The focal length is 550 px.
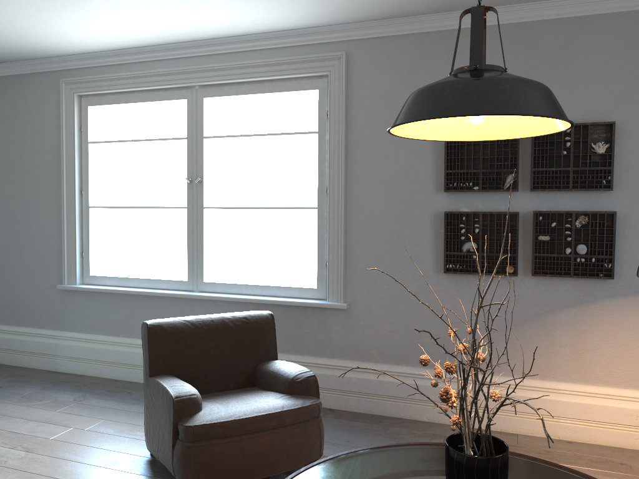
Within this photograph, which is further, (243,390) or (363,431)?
(363,431)

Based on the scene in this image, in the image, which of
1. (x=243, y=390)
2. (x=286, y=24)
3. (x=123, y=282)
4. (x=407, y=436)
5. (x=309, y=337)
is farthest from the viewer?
(x=123, y=282)

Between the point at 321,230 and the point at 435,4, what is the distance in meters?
1.70

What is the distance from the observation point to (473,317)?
3.70 metres

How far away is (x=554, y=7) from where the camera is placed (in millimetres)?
3423

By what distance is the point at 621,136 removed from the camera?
336 centimetres

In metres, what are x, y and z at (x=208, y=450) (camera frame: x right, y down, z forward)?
(-0.51, 1.00, 2.57)

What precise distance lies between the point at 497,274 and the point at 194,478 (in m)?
2.19

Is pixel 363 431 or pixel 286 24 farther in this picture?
pixel 286 24

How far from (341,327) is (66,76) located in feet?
10.5

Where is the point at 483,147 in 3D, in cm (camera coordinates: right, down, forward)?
(107, -58, 362)

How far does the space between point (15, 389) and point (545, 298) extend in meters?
4.05

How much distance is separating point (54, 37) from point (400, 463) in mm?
3929

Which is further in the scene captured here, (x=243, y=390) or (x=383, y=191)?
(x=383, y=191)

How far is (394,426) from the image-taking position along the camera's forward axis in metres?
3.69

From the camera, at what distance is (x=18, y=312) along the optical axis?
509 centimetres

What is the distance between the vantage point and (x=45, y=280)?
4.97 m

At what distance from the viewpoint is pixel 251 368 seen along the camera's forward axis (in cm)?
337

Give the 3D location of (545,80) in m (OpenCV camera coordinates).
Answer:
(1.43, -0.98, 3.49)

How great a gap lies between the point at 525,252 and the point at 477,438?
212 centimetres

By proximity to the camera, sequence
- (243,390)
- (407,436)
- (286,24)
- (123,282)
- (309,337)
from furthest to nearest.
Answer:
(123,282) → (309,337) → (286,24) → (407,436) → (243,390)

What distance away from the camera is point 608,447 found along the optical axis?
339 cm

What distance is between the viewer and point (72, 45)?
4.40 meters
